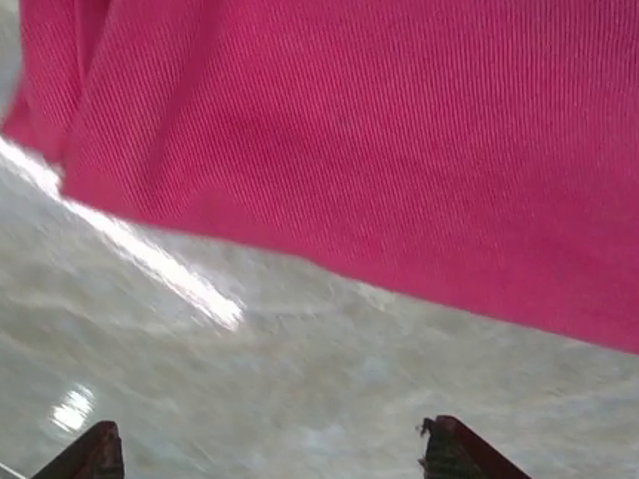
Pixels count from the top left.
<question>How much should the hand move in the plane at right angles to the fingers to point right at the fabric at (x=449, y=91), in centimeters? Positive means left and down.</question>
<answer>(-5.2, -3.7)</answer>
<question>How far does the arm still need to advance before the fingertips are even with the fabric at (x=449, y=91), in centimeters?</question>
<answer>10.1</answer>
